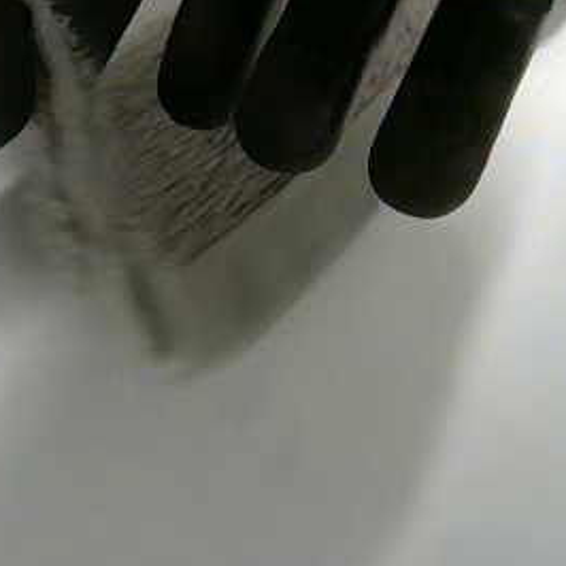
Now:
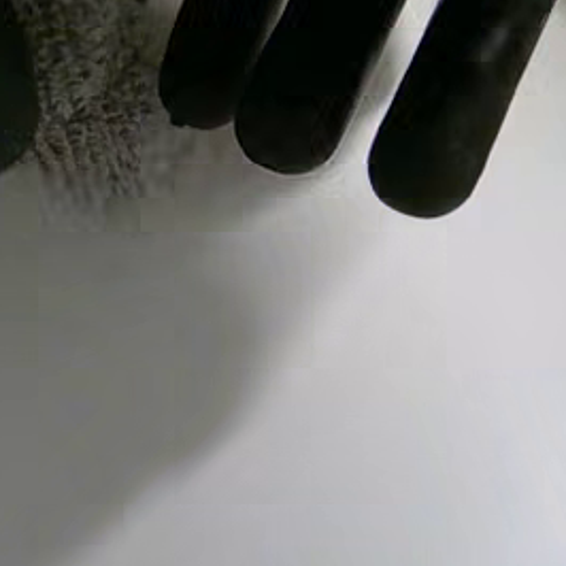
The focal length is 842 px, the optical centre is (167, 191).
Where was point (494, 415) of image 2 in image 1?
[558, 101]
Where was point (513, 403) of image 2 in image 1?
out of view
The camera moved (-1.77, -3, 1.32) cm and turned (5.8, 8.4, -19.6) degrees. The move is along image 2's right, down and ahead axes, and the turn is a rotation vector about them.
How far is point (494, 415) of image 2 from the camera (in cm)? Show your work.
Same point in image 1: (558, 101)
Lens distortion: small
Corrected for the turn = (558, 101) rotated by (-5.8, -8.4, 19.6) degrees = (412, 296)
Disparity in y = 296 − 415 = -119 px
Pixels from centre = 296 − 191 = 105 px
Depth = (focal length × move down − pixels from centre × move ahead) ÷ disparity = (842 × (-3) − 105 × 1.32) ÷ (-119) = (-2526 − 138.6) ÷ (-119) = -2664.6 ÷ (-119) = 22.4 cm
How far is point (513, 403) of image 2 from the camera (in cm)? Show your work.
Same point in image 1: out of view, so can't triangulate
Estimated depth ≈ 23.1 cm
